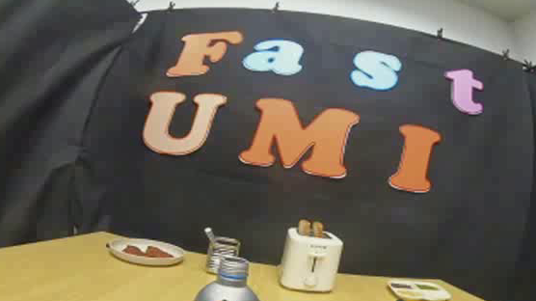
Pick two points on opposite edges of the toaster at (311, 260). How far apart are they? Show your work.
Actual span ≈ 12.7 cm
Endpoints: (283, 254), (337, 266)
Span in the image = √((337 − 283)² + (266 − 254)²) = 55 px
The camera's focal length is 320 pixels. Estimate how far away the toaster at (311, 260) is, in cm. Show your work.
Depth = focal length × actual span ÷ span in the image = 320 × 12.7 ÷ 55 = 73.9 cm
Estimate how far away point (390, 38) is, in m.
1.003
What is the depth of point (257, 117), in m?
0.991
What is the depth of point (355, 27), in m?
1.005
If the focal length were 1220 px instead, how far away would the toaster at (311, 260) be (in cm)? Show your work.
Depth = focal length × actual span ÷ span in the image = 1220 × 12.7 ÷ 55 = 281.7 cm
